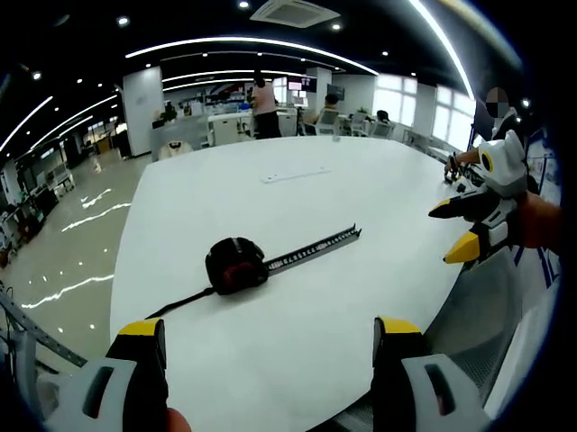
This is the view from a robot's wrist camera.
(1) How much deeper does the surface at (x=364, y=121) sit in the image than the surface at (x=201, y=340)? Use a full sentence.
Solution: The additional distance from the camera to the surface at (x=364, y=121), beyond the surface at (x=201, y=340), is 318.9 centimeters.
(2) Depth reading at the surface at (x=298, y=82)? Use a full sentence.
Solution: The surface at (x=298, y=82) sits 363.5 centimeters from the camera.
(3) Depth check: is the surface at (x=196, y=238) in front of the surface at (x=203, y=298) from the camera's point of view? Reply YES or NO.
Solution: NO
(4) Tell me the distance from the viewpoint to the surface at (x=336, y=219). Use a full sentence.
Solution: The camera sees the surface at (x=336, y=219) at a depth of 42.9 centimeters.
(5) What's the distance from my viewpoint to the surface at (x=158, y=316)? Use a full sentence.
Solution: The camera is separated from the surface at (x=158, y=316) by 23.1 centimeters.
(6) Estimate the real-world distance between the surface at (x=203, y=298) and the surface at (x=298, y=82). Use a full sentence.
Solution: Measured in 3D, the distance from the surface at (x=203, y=298) to the surface at (x=298, y=82) is 500.9 centimeters.
